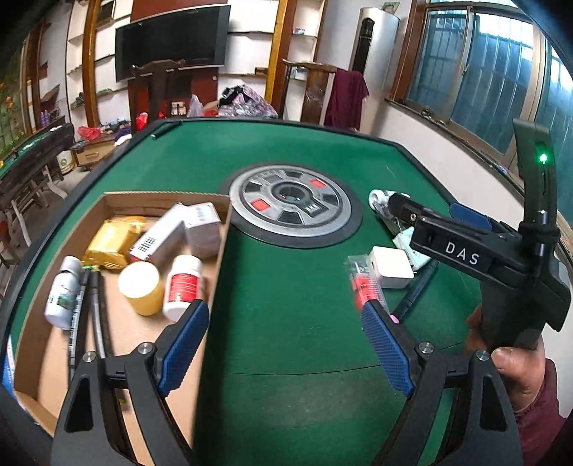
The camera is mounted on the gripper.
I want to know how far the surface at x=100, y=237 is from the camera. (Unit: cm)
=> 18 cm or so.
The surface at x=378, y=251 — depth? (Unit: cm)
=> Its depth is about 24 cm.
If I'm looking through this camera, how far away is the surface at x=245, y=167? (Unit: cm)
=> It's roughly 38 cm from the lens.
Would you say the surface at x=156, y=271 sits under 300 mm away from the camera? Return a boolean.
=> true
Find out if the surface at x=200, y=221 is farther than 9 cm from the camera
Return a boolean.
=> true
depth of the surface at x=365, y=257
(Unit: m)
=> Roughly 0.24 m from the viewpoint.
